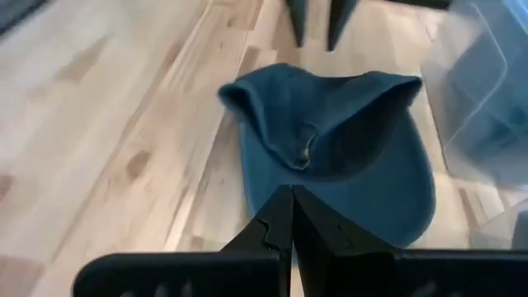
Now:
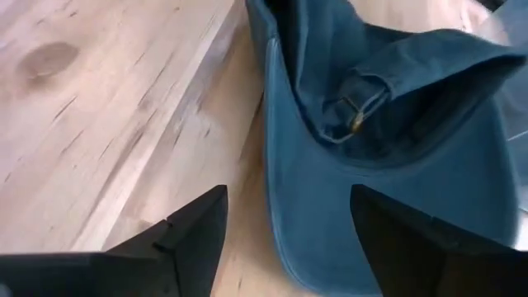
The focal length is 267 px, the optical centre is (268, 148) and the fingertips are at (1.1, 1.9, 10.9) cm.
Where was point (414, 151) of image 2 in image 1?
[363, 162]
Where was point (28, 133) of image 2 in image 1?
[134, 201]
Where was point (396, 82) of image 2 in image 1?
[321, 125]
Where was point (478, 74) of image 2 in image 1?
[392, 99]
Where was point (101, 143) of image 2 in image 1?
[167, 199]
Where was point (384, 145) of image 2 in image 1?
[343, 162]
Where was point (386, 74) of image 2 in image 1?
[316, 121]
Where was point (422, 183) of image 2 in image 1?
[368, 183]
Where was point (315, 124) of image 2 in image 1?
[285, 160]
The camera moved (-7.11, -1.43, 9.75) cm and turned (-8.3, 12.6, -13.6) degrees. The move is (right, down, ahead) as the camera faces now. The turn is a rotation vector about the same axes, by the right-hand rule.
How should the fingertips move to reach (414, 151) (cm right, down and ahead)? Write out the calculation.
Same point in image 1: (363, 162)
Lens distortion: small
With the camera's turn undone = (363, 162) rotated by (8.3, -12.6, 13.6) degrees = (300, 138)
Parallax in x = 300 − 414 = -114 px
Pixels from centre = 300 − 268 = 32 px
Depth = (focal length × move right − pixels from centre × move ahead) / parallax = (267 × (-7.11) − 32 × 9.75) / (-114) = (-1898.37 − 312) / (-114) = -2210.37 / (-114) = 19.4 cm
Right of the camera = (x − centre x) × depth / focal length = (414 − 268) × 19.4 / 267 = 10.6 cm
Down from the camera = (y − centre y) × depth / focal length = (151 − 148) × 19.4 / 267 = 0.2 cm
From the fingertips = (right, down, depth) − fingertips = (10.6, 0.2, 19.4) − (1.1, 1.9, 10.9) = (9.5, -1.7, 8.5) cm
Between the fingers? no
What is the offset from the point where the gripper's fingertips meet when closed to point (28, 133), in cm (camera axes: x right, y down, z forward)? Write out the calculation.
Same point in image 1: (134, 201)
Lens distortion: small
With the camera's turn undone = (134, 201) rotated by (8.3, -12.6, 13.6) degrees = (47, 122)
Parallax in x = 47 − 28 = 19 px
Pixels from centre = 47 − 268 = -221 px
Depth = (focal length × move right − pixels from centre × move ahead) / parallax = (267 × (-7.11) − (-221) × 9.75) / 19 = (-1898.37 − (-2154.75)) / 19 = 256.38 / 19 = 13.5 cm
Right of the camera ≈ -12.3 cm
Down from the camera ≈ -0.8 cm
From the fingertips = (right, down, depth) − fingertips = (-12.3, -0.8, 13.5) − (1.1, 1.9, 10.9) = (-13.4, -2.7, 2.6) cm
Between the fingers? no
